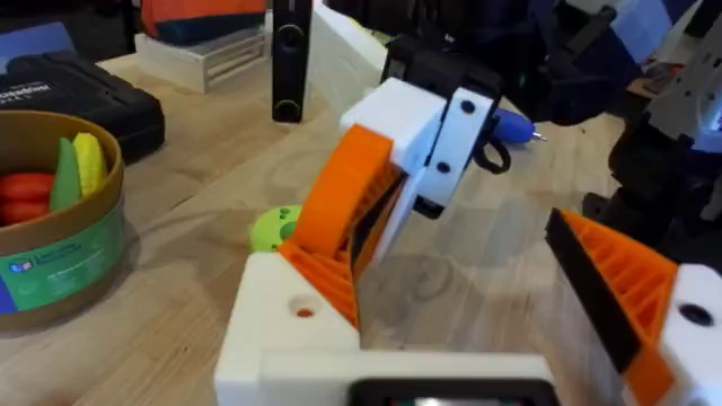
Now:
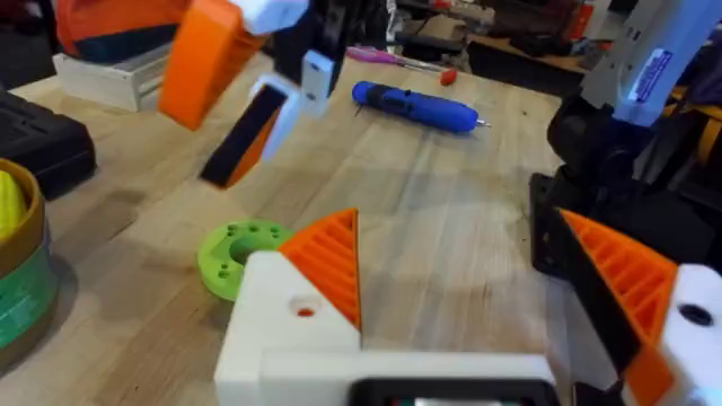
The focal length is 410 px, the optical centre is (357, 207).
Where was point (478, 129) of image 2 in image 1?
[533, 142]
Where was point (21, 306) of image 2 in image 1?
[95, 257]
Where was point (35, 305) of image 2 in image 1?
[105, 259]
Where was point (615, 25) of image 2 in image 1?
[687, 48]
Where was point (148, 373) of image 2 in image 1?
[196, 337]
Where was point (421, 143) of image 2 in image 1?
hidden
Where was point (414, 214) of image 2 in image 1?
[461, 220]
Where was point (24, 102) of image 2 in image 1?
[107, 74]
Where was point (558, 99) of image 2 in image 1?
[621, 121]
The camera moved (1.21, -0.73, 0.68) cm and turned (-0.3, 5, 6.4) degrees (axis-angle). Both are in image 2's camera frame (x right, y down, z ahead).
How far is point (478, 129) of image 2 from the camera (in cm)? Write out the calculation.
Same point in image 1: (533, 142)
Lens distortion: small
Without the rotation = (533, 142) rotated by (0.3, -5, -6.4) degrees = (484, 125)
Shift in x = 484 - 478 = 6 px, too small to triangulate
Depth ≈ 69.1 cm
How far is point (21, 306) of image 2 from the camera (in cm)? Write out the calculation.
Same point in image 1: (95, 257)
Lens distortion: small
Without the rotation = (95, 257) rotated by (0.3, -5, -6.4) degrees = (50, 291)
Shift in x = 50 - 21 = 29 px
Pixels from centre = 50 - 357 = -307 px
Depth = (focal length * move right - pixels from centre * move ahead) / shift = (410 * 1.21 - (-307) * 0.68) / 29 = (496.1 - (-208.76)) / 29 = 704.86 / 29 = 24.3 cm
